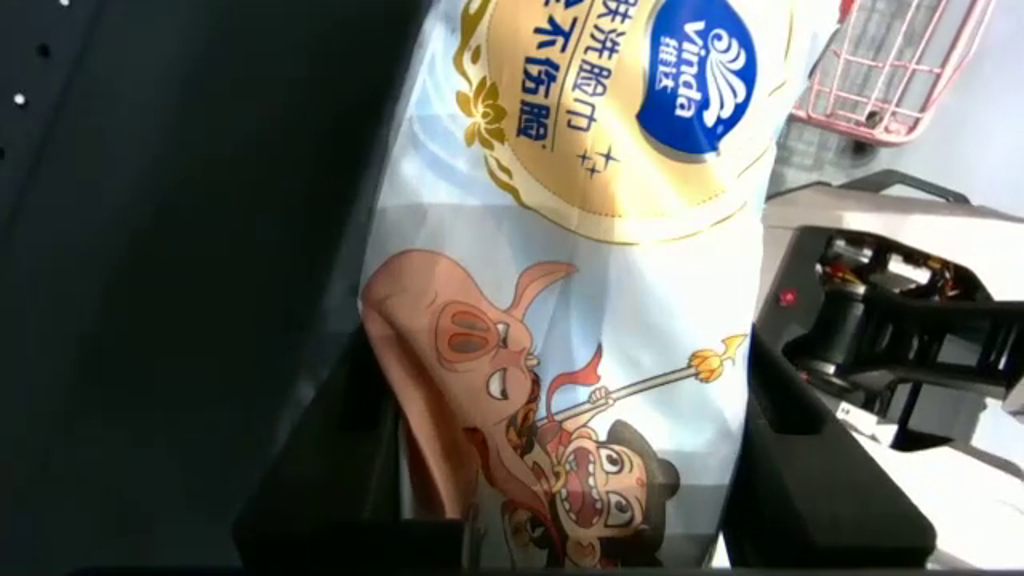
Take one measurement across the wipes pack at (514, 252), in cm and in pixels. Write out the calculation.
Physical size ≈ 7.0 cm
Edge pixels: (374, 221), (753, 307)
Apparent size = √((753 - 374)² + (307 - 221)²) = 389 px
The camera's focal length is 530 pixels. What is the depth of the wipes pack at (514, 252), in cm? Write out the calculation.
Depth = focal length × physical size / apparent size = 530 × 7.0 / 389 = 9.5 cm
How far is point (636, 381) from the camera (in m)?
0.09
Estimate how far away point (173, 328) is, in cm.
24.6
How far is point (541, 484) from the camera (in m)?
0.09
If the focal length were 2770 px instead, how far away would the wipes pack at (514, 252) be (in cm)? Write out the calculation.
Depth = focal length × physical size / apparent size = 2770 × 7.0 / 389 = 49.8 cm
